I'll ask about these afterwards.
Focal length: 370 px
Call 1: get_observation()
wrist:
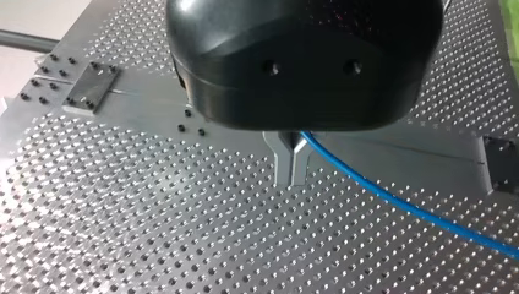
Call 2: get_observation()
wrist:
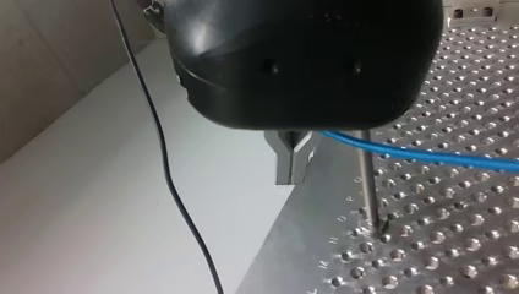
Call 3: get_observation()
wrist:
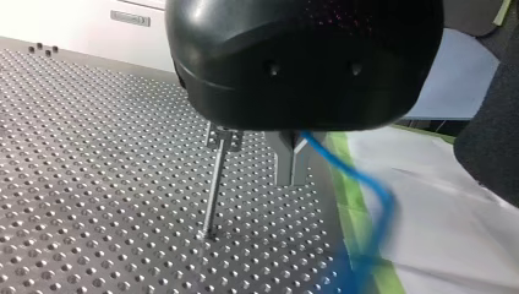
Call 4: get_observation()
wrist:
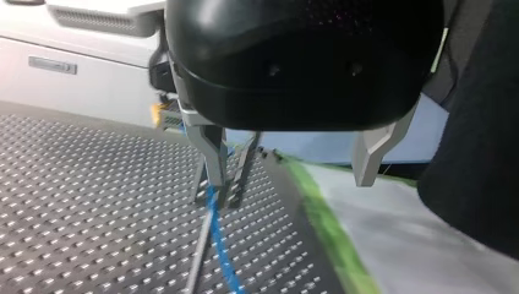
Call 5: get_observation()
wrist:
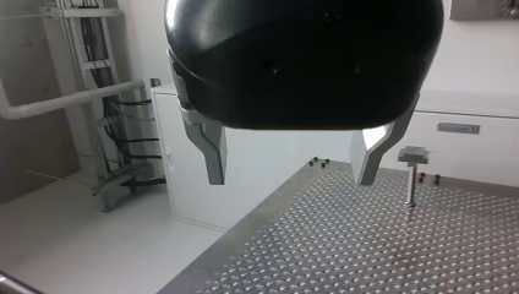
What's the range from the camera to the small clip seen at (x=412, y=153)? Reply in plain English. Close to 23.7 in.
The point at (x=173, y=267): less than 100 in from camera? Yep
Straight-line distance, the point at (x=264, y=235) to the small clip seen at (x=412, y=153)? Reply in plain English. 10.8 in or so.
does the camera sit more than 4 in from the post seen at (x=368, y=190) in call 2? Yep
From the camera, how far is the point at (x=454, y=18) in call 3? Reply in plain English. Its depth is about 46.2 in.
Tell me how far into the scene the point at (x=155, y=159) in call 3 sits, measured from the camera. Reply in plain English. The depth is 19.0 in.
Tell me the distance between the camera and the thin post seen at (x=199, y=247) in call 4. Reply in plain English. 9.5 in, roughly.
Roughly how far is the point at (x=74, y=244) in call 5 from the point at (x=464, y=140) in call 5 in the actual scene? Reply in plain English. ~69.9 in
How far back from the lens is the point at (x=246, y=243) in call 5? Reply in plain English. It's roughly 23.0 in from the lens.
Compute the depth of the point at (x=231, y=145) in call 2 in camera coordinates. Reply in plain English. Approximately 65.6 in.
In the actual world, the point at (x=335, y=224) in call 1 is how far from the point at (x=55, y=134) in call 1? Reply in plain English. Straight line: 15.9 in.
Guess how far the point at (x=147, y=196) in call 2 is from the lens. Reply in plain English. Maybe 58.7 in.
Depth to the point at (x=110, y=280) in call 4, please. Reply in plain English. Approximately 11.5 in.
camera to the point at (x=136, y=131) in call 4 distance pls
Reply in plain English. 24.6 in, roughly.
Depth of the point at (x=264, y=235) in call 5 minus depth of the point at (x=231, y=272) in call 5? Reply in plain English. 3.3 in.
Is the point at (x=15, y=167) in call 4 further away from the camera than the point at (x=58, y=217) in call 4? Yep
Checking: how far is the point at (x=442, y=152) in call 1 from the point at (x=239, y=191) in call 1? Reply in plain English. Around 12.2 in, point to point.
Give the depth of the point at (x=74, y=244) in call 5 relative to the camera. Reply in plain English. I'd estimate 73.1 in.
